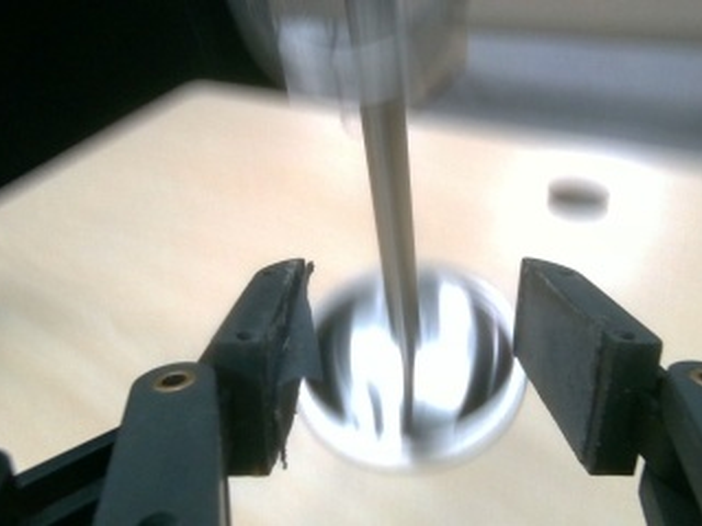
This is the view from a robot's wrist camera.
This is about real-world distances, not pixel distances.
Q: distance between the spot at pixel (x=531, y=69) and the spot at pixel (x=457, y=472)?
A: Roughly 2.302 m
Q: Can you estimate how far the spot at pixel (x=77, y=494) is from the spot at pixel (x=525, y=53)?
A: Roughly 2.609 m
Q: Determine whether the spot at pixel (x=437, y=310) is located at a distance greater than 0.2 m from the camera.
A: Yep
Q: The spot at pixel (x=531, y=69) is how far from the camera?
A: Roughly 2.161 m
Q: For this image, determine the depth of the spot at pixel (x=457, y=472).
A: Roughly 0.242 m
